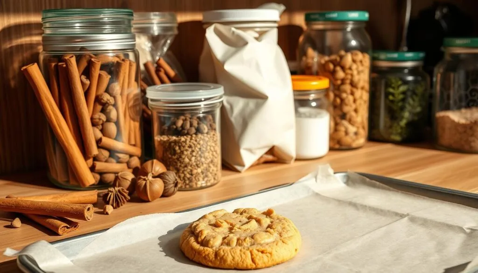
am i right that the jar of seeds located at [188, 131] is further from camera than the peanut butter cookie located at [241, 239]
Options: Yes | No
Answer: Yes
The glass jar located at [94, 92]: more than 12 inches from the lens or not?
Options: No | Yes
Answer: Yes
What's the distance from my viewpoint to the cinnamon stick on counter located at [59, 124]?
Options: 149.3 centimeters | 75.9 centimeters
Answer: 75.9 centimeters
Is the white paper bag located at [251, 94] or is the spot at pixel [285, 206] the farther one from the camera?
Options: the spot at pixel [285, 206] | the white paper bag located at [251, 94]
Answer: the white paper bag located at [251, 94]
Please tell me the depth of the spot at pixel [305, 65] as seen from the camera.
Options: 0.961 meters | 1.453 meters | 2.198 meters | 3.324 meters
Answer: 0.961 meters
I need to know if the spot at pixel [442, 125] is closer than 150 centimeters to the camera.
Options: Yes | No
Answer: Yes
